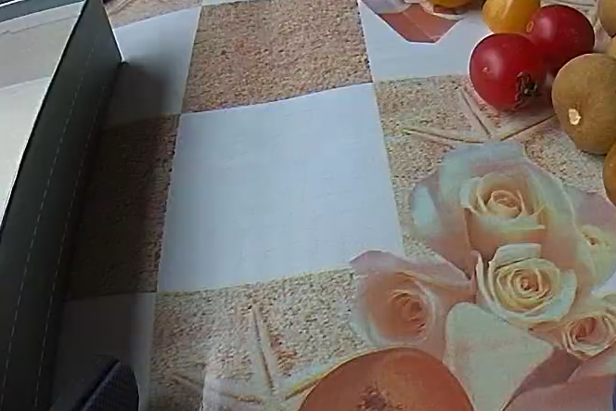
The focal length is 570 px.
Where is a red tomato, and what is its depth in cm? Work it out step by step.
Position in the image: (507, 71)
Edge pixels: (489, 35), (524, 105)
Size in pixels = sqrt((524 - 489)**2 + (105 - 35)**2) = 78 px
Real size ~ 2.3 cm
Depth = focal length * real size / size in pixels = 570 * 2.3 / 78 = 16.8 cm
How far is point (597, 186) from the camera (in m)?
0.149
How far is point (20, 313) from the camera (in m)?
0.111
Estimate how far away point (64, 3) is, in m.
0.177
